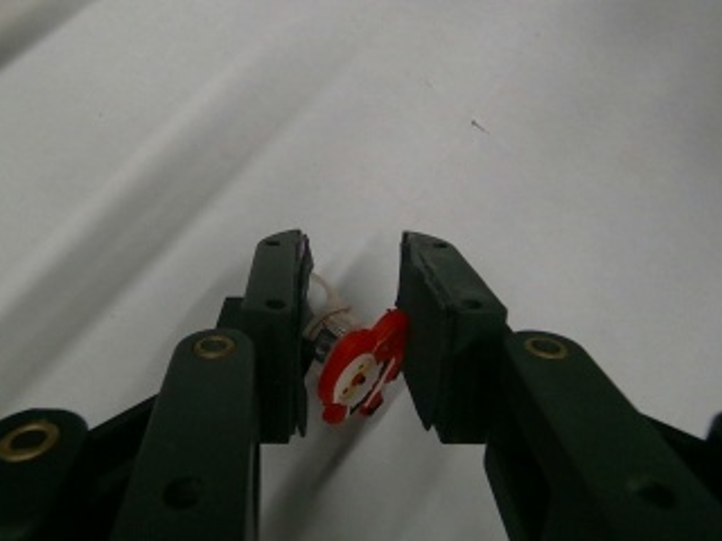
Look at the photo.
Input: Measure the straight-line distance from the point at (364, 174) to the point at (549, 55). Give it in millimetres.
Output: It's about 76 millimeters.
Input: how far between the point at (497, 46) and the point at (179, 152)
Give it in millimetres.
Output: Roughly 102 millimeters in a straight line.
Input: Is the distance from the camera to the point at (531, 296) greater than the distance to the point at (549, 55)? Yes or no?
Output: No.
